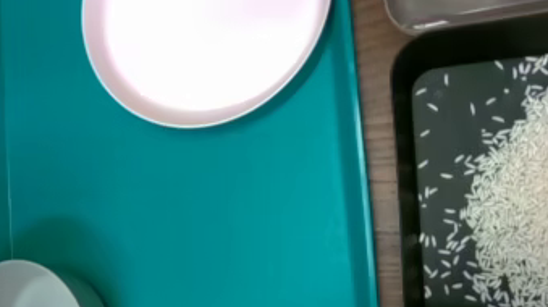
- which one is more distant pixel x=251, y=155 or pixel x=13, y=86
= pixel x=13, y=86
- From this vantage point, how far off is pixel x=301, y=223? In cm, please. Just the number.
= 34.6
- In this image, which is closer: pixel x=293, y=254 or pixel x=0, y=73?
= pixel x=293, y=254
